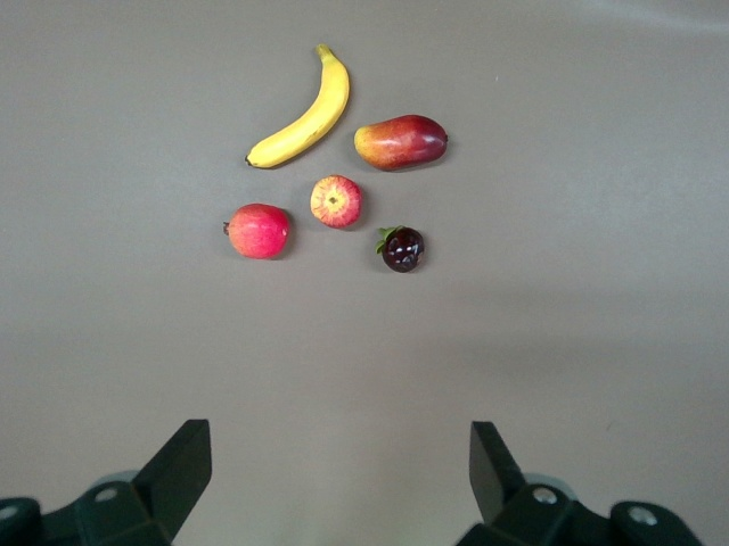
farther from lens, the surface at (498, 428) or the surface at (641, 528) - The surface at (498, 428)
nearest pick (the surface at (34, 523), the surface at (671, 147)) - The surface at (34, 523)
the surface at (82, 504) depth - 0.10 m
the surface at (498, 428) to the surface at (671, 147) dist - 0.47 m
